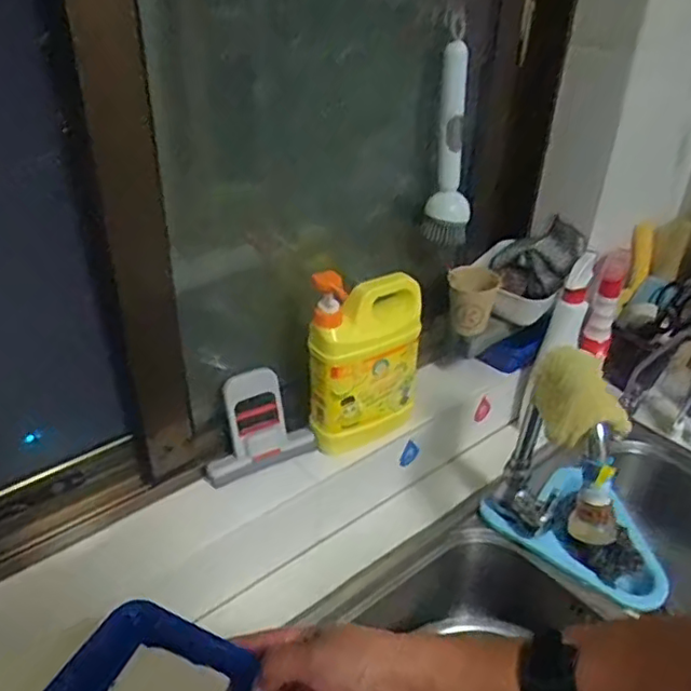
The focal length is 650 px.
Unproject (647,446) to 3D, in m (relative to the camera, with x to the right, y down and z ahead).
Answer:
(0.487, 0.163, 1.055)

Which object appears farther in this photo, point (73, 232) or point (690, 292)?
point (690, 292)

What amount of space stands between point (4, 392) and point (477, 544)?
24.84 inches

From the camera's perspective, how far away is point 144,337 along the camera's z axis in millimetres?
714

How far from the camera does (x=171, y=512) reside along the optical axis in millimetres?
800

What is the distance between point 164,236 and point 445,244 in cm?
45.5

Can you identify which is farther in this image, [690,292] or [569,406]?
[690,292]

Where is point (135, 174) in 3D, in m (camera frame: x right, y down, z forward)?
(-0.193, -0.158, 0.602)

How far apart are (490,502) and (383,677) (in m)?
0.48

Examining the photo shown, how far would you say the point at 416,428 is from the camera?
0.95 meters

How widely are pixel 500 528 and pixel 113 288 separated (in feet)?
1.95

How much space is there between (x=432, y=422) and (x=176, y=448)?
405 millimetres

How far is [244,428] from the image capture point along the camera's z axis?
812mm

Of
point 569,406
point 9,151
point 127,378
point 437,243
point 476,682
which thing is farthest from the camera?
point 437,243

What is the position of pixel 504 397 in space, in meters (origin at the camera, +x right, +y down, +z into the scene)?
(0.256, 0.084, 1.049)

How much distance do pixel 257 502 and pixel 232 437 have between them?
0.10m

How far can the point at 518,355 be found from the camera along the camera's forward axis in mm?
1053

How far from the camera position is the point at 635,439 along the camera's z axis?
42.08 inches

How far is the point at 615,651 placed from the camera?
43.6 cm

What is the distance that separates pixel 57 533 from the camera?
75.8 centimetres

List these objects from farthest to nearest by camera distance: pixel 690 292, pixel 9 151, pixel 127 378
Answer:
pixel 690 292
pixel 127 378
pixel 9 151

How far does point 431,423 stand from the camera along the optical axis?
1006 millimetres
